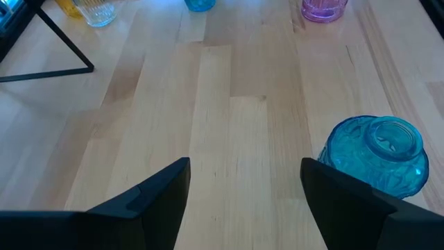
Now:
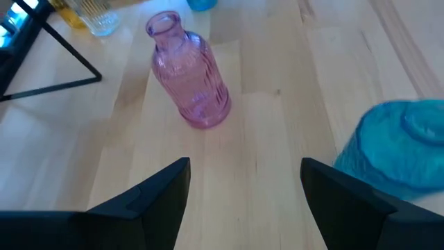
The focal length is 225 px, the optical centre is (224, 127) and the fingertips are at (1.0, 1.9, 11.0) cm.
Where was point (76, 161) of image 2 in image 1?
[60, 151]
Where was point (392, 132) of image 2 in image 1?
[358, 144]
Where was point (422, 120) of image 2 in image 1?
[383, 136]
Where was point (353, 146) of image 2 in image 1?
[325, 154]
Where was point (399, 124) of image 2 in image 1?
[363, 138]
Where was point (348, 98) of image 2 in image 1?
[329, 108]
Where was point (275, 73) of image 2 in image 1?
[262, 79]
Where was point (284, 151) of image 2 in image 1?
[264, 154]
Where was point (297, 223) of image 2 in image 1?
[270, 224]
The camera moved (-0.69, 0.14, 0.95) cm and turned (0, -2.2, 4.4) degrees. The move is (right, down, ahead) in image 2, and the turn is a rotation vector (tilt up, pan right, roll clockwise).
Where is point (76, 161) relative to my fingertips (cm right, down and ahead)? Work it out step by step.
Same point in image 1: (60, 151)
Lens distortion: small
With the camera's turn undone = (60, 151) rotated by (0, 2.2, -4.4) degrees = (75, 162)
Parallax in x = 75 - 76 = -1 px, too small to triangulate
Estimated depth: about 28.8 cm
Right of the camera: about -19.1 cm
Down from the camera: about 4.4 cm
Offset = (right, down, depth) - fingertips = (-19.1, 4.4, 28.8) - (1.0, 1.9, 11.0) = (-20.1, 2.5, 17.8) cm
Between the fingers? no
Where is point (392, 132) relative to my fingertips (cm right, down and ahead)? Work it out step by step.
Same point in image 1: (358, 144)
Lens distortion: small
With the camera's turn undone = (358, 144) rotated by (0, 2.2, -4.4) degrees = (371, 133)
Parallax in x = 371 - 392 = -21 px
Pixels from centre = 371 - 224 = 147 px
Depth = (focal length * move right - pixels from centre * move ahead) / parallax = (225 * (-0.69) - 147 * 0.95) / (-21) = (-155.25 - 139.65) / (-21) = -294.9 / (-21) = 14.0 cm
Right of the camera = (x - centre x) * depth / focal length = (392 - 224) * 14.0 / 225 = 10.5 cm
Down from the camera = (y - centre y) * depth / focal length = (132 - 127) * 14.0 / 225 = 0.3 cm
Offset = (right, down, depth) - fingertips = (10.5, 0.3, 14.0) - (1.0, 1.9, 11.0) = (9.5, -1.6, 3.0) cm
Between the fingers? no
